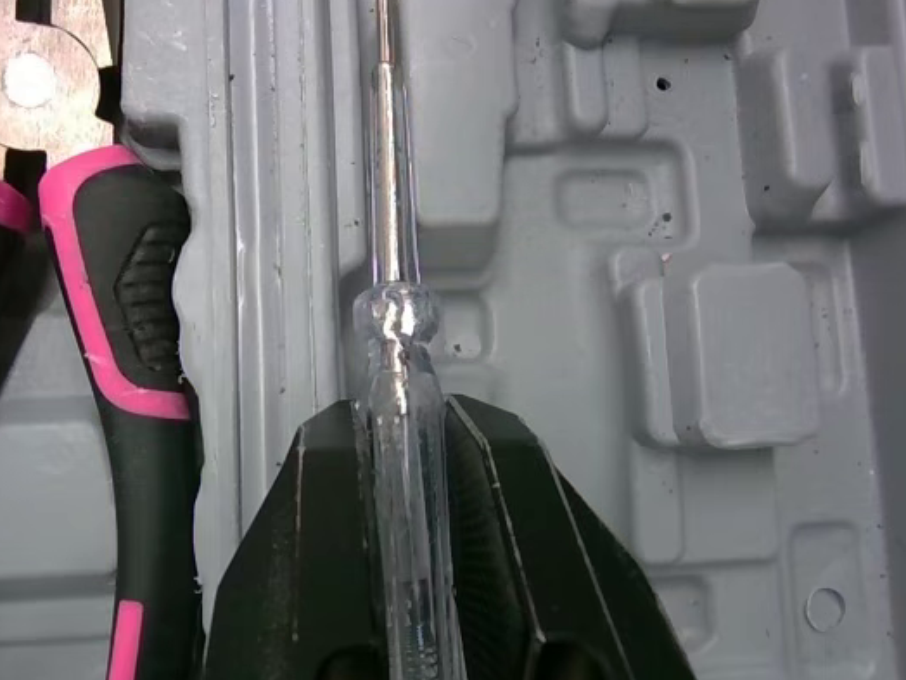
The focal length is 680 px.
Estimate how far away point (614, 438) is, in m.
0.114
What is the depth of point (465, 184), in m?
0.110
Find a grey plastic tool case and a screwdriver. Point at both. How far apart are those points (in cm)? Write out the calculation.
Grey plastic tool case: at (669, 165), depth ≈ 11.9 cm
Screwdriver: at (400, 404), depth ≈ 9.7 cm
Offset in the image plane ≈ 6.4 cm
Depth offset = 11.9 − 9.7 = 2.2 cm
Distance = √(offset in the image plane² + depth offset²) = √(6.4² + 2.2²) = 6.8 cm
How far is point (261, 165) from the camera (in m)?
0.109
